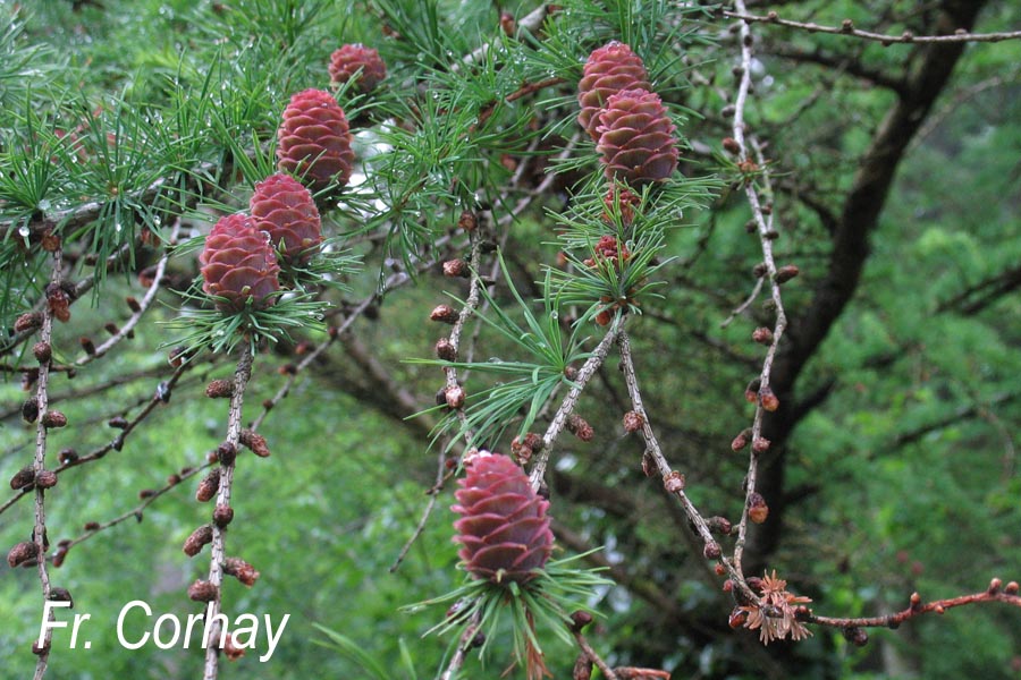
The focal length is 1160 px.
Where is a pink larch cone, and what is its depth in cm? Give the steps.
Location: (500, 521)
Edges: (484, 455), (516, 581)
Apparent size = sqrt((516 - 484)^2 + (581 - 455)^2) = 130 px
Actual size ≈ 2.9 cm
Distance from the camera = focal length * actual size / apparent size = 1160 * 2.9 / 130 = 25.9 cm
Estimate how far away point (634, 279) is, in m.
0.307
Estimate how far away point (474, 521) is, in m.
0.255
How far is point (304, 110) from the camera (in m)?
0.343
